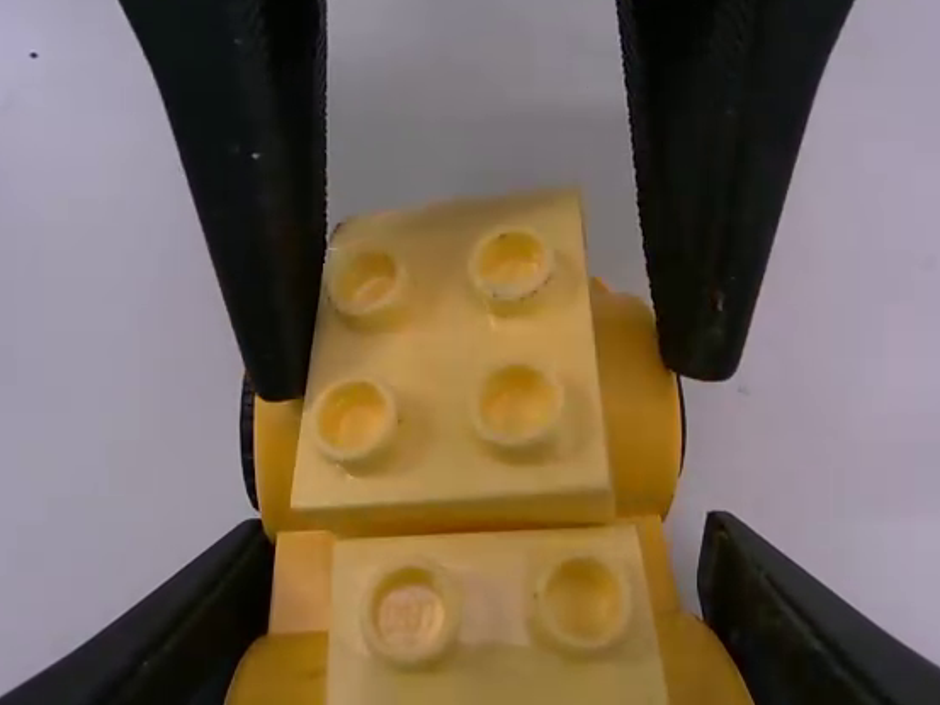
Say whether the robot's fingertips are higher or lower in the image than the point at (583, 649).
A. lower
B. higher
B. higher
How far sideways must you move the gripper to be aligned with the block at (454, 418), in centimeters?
0.3 cm left.
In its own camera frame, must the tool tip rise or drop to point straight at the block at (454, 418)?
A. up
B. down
A. up
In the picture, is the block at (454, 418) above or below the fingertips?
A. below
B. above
B. above
